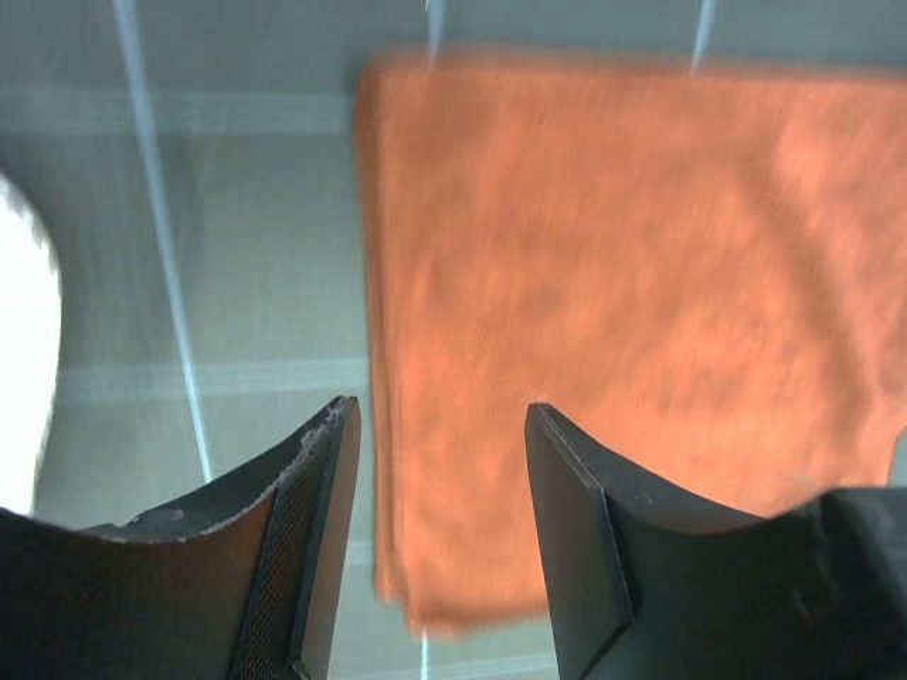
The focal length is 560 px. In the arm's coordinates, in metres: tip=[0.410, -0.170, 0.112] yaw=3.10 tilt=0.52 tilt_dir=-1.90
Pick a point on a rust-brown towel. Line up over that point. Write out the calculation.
Rust-brown towel: at (659, 254)
Where the gripper would land: (409, 306)
Error right in the picture ≈ 0.110 m
Error up in the picture ≈ 0.018 m
Picture right, in the arm's axes = (cos(yaw), sin(yaw)) = (cos(3.10), sin(3.10)) = (-0.999, 0.042)
Picture up, in the arm's axes = (-sin(yaw), cos(yaw)) = (-0.042, -0.999)
Move = error right × picture right + error up × picture up = 0.110 × (-0.999, 0.042) + 0.018 × (-0.042, -0.999) = (-0.111, -0.013) m
Target = tip + move = (0.410, -0.170) + (-0.111, -0.013) = (0.299, -0.183) m
Distance to move = √((-0.111)² + (-0.013)²) = 0.112 m
Lined up already (within 0.02 m)? 0.112 ≥ 0.02, so no
